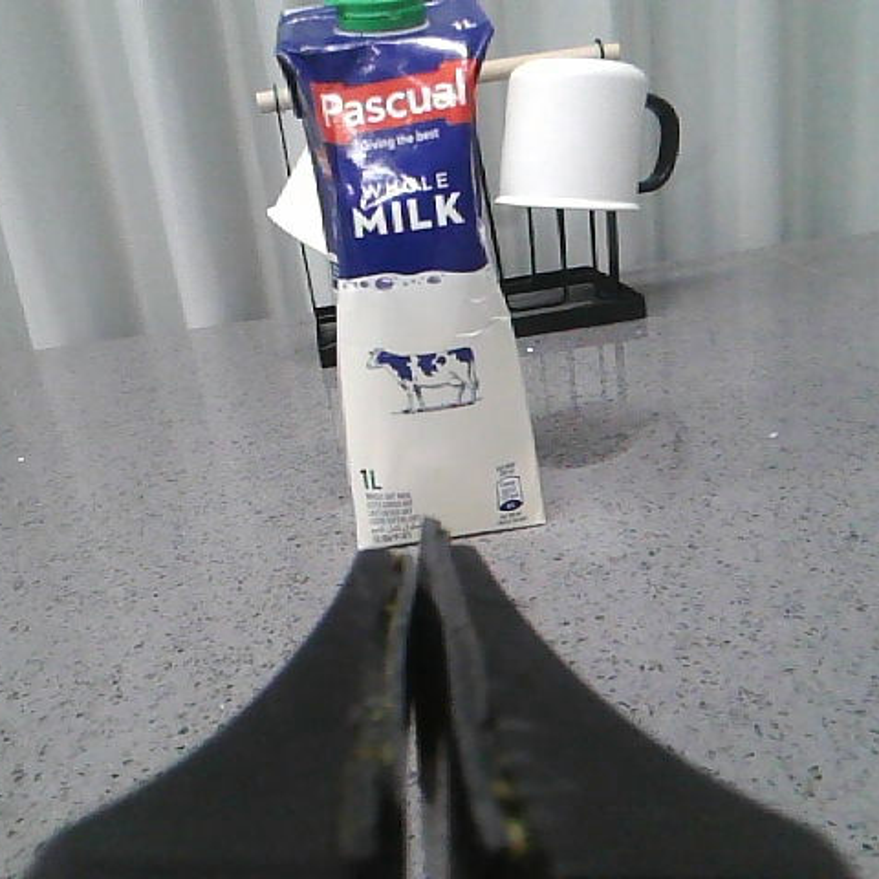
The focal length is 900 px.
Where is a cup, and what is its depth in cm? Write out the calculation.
Pixel: (572, 108)
Edge pixels: (585, 207), (594, 59)
Apparent span = √((594 − 585)² + (207 − 59)²) = 148 px
True span ≈ 8.5 cm
Distance from the camera = focal length × true span ÷ apparent span = 900 × 8.5 ÷ 148 = 51.7 cm
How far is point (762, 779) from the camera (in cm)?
22.2
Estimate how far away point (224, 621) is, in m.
0.318
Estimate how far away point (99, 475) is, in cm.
47.0
